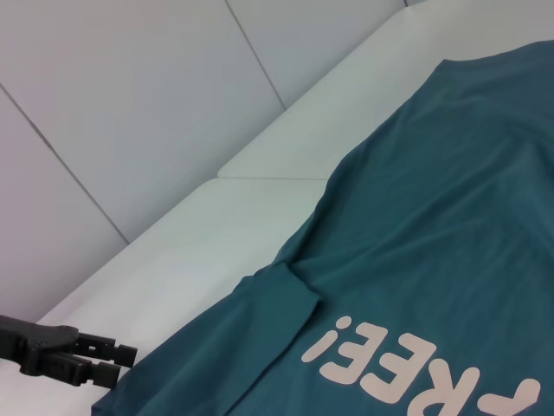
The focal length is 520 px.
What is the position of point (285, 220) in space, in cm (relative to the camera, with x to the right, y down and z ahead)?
(0.4, 1.2, 63.1)

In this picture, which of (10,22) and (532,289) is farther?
(10,22)

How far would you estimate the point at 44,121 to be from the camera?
79.3cm

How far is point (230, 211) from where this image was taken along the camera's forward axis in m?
0.743

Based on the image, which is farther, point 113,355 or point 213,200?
point 213,200

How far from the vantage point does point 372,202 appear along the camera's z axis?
550 millimetres

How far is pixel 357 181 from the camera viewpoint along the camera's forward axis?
602 millimetres

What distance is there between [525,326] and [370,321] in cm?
11.4

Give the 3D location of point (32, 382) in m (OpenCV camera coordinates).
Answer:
(-0.299, 0.206, 0.635)

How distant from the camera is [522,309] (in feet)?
1.116

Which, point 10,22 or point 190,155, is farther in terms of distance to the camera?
point 190,155

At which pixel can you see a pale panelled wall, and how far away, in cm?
[130, 104], 85.8 cm

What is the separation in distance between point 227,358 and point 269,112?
0.641 meters

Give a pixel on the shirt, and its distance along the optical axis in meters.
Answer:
(434,260), 0.423 meters

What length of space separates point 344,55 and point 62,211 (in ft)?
2.039

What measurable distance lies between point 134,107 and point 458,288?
2.114 ft

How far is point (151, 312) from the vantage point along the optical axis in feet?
2.046

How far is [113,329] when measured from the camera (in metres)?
0.638

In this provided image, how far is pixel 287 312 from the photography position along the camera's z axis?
1.506 ft
